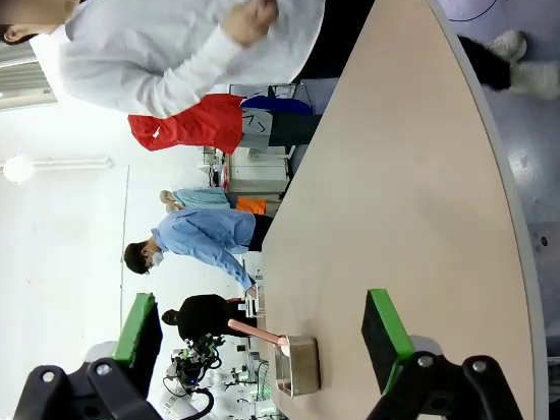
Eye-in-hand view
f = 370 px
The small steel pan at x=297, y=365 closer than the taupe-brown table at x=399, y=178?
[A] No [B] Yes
A
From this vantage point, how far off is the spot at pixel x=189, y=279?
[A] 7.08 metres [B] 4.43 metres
B
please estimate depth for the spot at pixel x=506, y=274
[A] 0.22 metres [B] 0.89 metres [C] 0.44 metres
A
